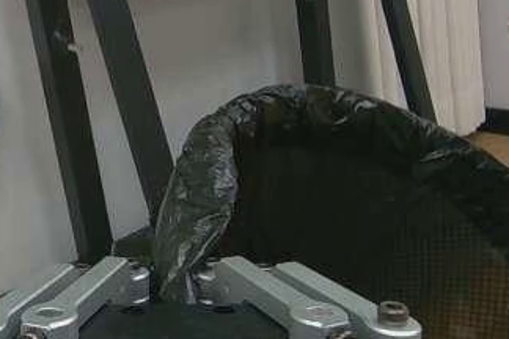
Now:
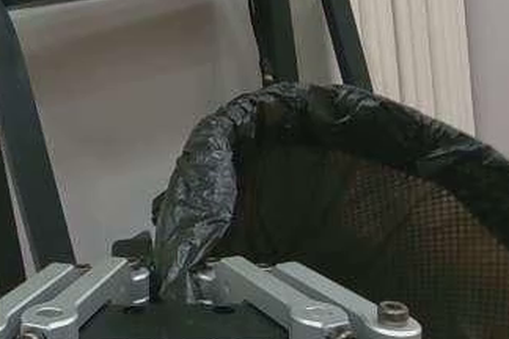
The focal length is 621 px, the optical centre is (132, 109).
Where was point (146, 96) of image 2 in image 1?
[189, 20]
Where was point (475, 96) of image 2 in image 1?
[481, 19]
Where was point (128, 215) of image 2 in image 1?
[174, 135]
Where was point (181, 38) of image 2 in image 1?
out of view
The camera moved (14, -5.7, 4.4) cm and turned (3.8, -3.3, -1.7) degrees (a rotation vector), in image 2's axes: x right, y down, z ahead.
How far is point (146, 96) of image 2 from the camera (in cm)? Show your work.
Same point in image 1: (189, 20)
Lens distortion: small
Corrected for the turn = (189, 20) rotated by (-3.8, 3.3, 1.7) degrees = (227, 63)
Shift in x = 227 - 146 = 81 px
Pixels from centre = 227 - 132 = 95 px
Depth = (focal length · move right - pixels from centre · move ahead) / shift = (621 · 14 - 95 · 4.4) / 81 = (8694 - 418) / 81 = 8276 / 81 = 102.2 cm
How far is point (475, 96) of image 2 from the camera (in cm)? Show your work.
Same point in image 1: (481, 19)
Lens distortion: small
Corrected for the turn = (481, 19) rotated by (-3.8, 3.3, 1.7) degrees = (529, 69)
Shift in x = 529 - 475 = 54 px
Pixels from centre = 529 - 132 = 397 px
Depth = (focal length · move right - pixels from centre · move ahead) / shift = (621 · 14 - 397 · 4.4) / 54 = (8694 - 1746.8) / 54 = 6947.2 / 54 = 128.7 cm
